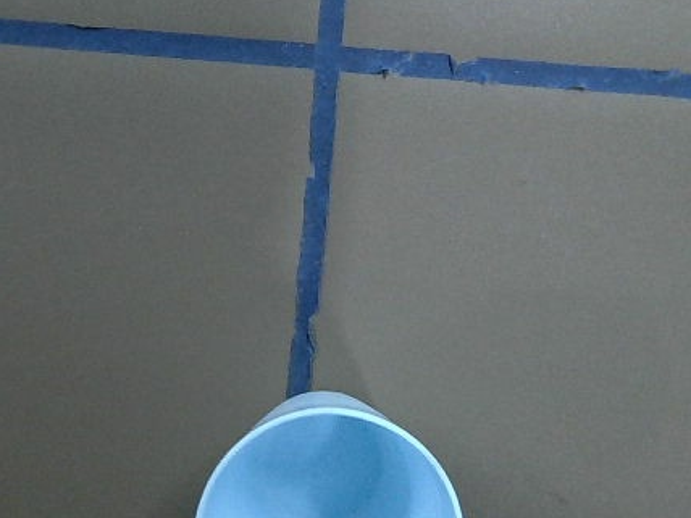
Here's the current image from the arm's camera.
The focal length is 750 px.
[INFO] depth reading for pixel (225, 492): 234 mm
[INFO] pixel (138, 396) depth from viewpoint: 289 mm
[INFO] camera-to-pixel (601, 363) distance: 296 mm
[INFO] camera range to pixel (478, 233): 294 mm
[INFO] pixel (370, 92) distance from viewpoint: 292 mm
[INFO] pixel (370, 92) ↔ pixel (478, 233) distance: 69 mm
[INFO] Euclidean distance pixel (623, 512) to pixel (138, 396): 196 mm
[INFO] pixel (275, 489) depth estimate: 285 mm
